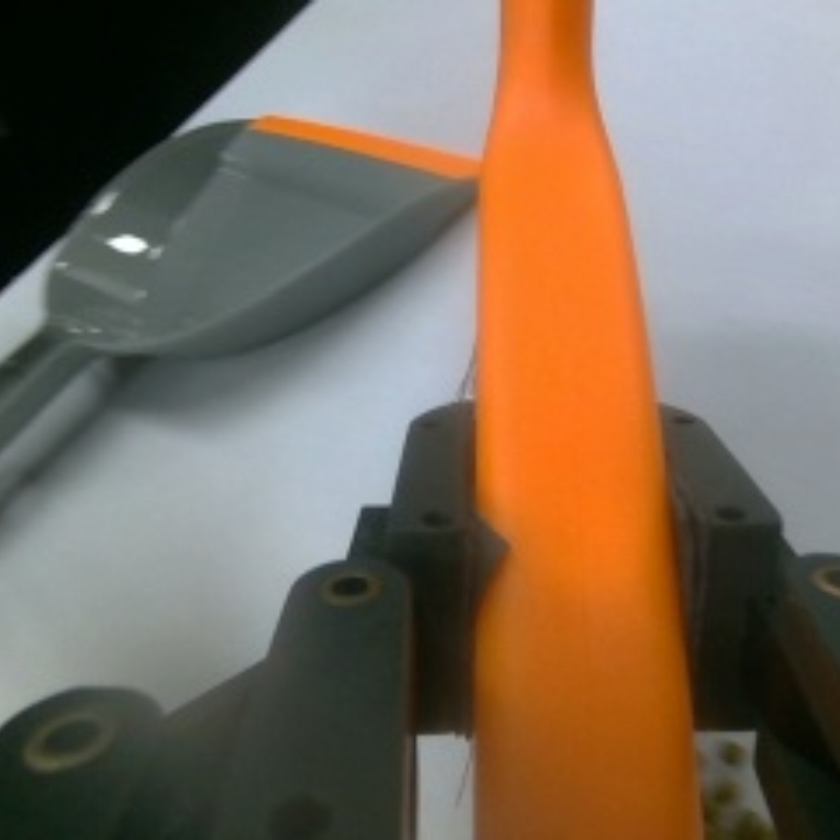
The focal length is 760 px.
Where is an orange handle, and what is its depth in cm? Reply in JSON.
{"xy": [582, 722], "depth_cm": 7.1}
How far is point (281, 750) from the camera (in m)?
0.05
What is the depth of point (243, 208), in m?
0.35
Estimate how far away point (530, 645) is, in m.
0.07
